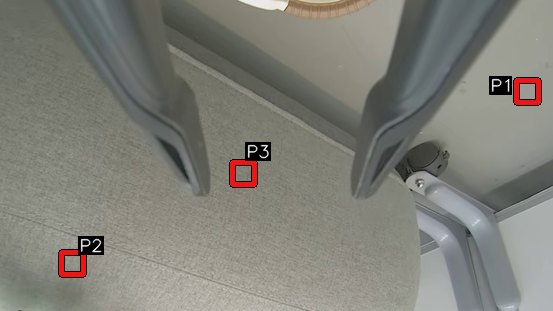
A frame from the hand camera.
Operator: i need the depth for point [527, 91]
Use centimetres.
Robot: 53.2 cm
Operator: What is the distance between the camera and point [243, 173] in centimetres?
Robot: 36.5 cm
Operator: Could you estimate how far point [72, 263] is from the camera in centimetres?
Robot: 29.6 cm
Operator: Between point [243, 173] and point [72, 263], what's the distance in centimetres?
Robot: 16.9 cm
